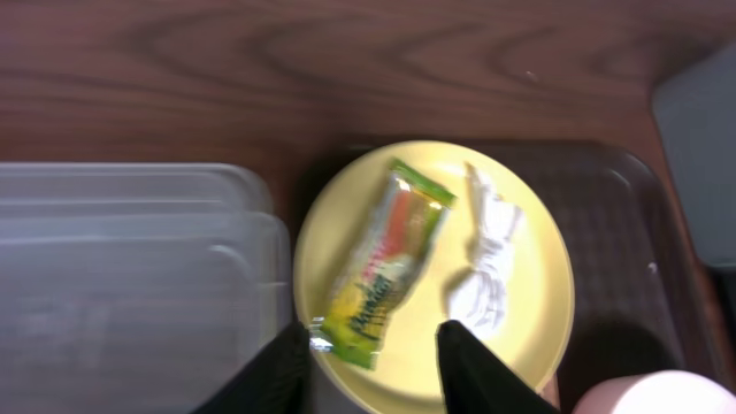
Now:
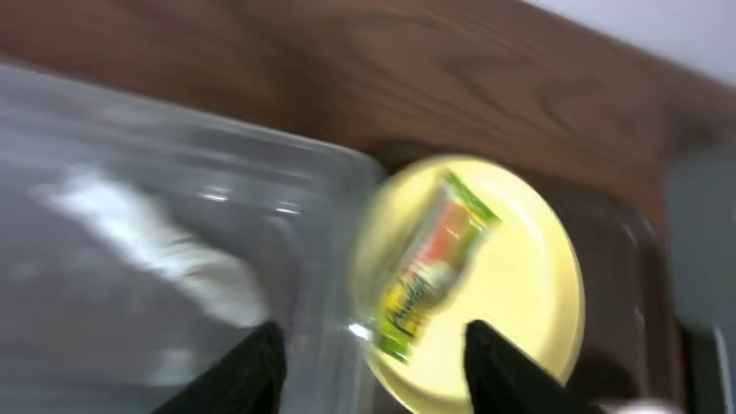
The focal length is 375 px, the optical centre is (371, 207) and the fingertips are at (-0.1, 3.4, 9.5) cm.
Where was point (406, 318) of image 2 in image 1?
[369, 322]
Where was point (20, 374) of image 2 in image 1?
out of view
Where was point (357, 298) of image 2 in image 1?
[309, 312]
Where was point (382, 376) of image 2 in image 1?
[348, 388]
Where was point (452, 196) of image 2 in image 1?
[403, 184]
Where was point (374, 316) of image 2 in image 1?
[334, 327]
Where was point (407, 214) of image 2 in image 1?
[356, 214]
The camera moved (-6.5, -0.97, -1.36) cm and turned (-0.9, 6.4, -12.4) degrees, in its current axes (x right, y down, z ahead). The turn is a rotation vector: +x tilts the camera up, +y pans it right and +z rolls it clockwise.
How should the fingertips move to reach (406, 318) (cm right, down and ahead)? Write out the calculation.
In image 1: (369, 322)
Lens distortion: small
Corrected for the turn = (369, 322) rotated by (0.9, -6.4, 12.4) degrees = (303, 309)
Parallax in x = 303 - 406 = -103 px
Pixels from centre = 303 - 371 = -68 px
Depth = (focal length * move right - pixels from centre * move ahead) / parallax = (375 * (-6.5) - (-68) * (-1.36)) / (-103) = (-2437.5 - 92.48) / (-103) = -2529.98 / (-103) = 24.6 cm
Right of the camera = (x - centre x) * depth / focal length = (406 - 371) * 24.6 / 375 = 2.3 cm
Down from the camera = (y - centre y) * depth / focal length = (318 - 207) * 24.6 / 375 = 7.3 cm
Offset = (right, down, depth) - fingertips = (2.3, 7.3, 24.6) - (-0.1, 3.4, 9.5) = (2.4, 3.9, 15.1) cm
Would closing now pinch that exact spot? no
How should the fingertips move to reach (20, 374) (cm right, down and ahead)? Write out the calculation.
In image 1: out of view, so can't triangulate
Estimated depth ~ 17.7 cm
Right of the camera ~ -16.8 cm
Down from the camera ~ 7.9 cm
Offset = (right, down, depth) - fingertips = (-16.8, 7.9, 17.7) - (-0.1, 3.4, 9.5) = (-16.7, 4.5, 8.2) cm
Would closing now pinch that exact spot? no
